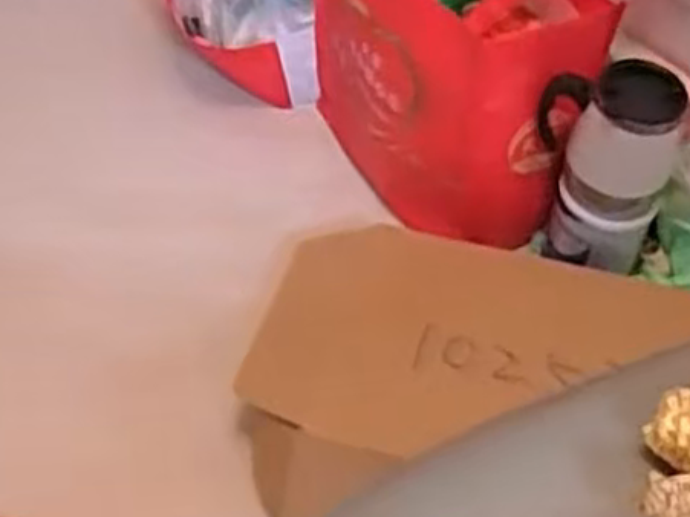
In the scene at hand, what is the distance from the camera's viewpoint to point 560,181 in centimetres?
107.4

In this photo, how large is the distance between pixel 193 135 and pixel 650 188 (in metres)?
0.588

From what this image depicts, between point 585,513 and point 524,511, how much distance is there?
0.089 ft

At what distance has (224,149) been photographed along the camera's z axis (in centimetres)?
135.0

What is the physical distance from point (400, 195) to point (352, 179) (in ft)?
0.254

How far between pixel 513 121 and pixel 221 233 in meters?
0.356

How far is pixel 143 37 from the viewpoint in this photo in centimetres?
156.2

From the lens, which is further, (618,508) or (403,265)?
(403,265)

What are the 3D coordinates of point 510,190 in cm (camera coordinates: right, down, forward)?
(16.8, -6.9, 112.6)

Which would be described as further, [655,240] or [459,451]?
[655,240]

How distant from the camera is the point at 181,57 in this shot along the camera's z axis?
1.464m

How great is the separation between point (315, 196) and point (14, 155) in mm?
477

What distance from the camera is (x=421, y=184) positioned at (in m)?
1.169

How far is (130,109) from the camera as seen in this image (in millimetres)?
1468

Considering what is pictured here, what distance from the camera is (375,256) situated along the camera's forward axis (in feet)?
3.676

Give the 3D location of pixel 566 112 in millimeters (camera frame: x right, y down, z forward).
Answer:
(208, -137, 1036)

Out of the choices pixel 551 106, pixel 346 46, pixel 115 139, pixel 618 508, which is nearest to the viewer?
pixel 618 508

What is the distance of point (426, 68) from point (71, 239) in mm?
491

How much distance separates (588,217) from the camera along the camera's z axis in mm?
1081

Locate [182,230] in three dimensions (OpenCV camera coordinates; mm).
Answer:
(-176, -31, 1255)

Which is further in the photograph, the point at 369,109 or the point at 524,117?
the point at 369,109

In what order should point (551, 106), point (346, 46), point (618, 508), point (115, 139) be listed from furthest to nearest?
point (115, 139) → point (346, 46) → point (551, 106) → point (618, 508)

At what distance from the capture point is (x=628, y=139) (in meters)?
1.013
